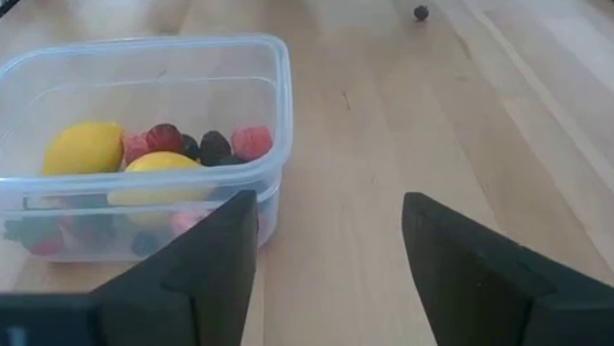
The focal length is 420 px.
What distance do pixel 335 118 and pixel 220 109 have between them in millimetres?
90

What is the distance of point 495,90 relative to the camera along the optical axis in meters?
0.341

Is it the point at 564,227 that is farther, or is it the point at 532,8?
the point at 532,8

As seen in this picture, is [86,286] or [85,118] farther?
[85,118]

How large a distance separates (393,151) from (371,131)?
26 mm

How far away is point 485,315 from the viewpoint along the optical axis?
0.070 metres

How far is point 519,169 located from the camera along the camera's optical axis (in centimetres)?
27.7

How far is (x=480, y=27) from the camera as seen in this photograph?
41.5 centimetres

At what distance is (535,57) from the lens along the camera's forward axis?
0.374m

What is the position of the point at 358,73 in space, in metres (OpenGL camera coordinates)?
(0.045, 0.087, -0.363)

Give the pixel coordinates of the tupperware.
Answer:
(110, 133)

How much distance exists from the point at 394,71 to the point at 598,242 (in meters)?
0.198

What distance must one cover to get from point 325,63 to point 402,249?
7.99 inches

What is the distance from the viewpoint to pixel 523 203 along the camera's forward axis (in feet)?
0.844

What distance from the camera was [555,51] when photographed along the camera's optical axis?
38.0cm

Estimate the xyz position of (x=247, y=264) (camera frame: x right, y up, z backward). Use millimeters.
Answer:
(-14, -22, -101)

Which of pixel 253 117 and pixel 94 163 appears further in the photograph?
pixel 253 117

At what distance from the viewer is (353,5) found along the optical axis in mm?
461
